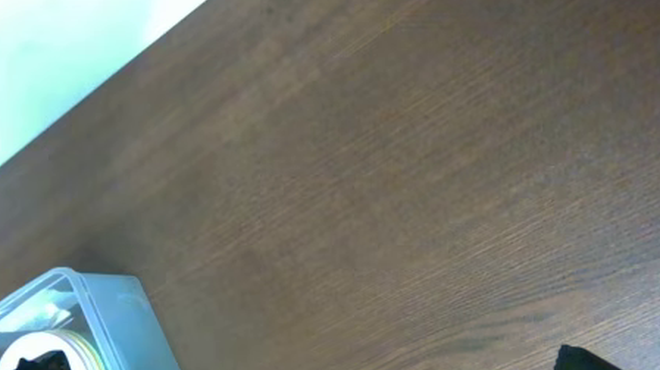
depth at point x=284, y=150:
452mm.
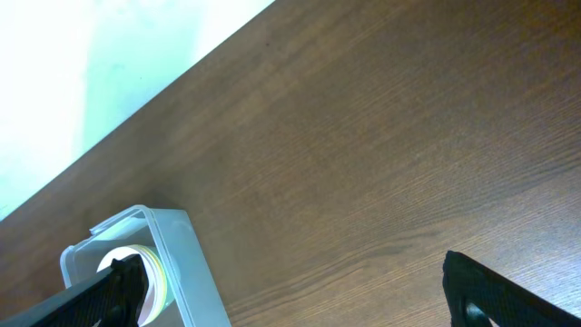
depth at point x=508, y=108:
350mm.
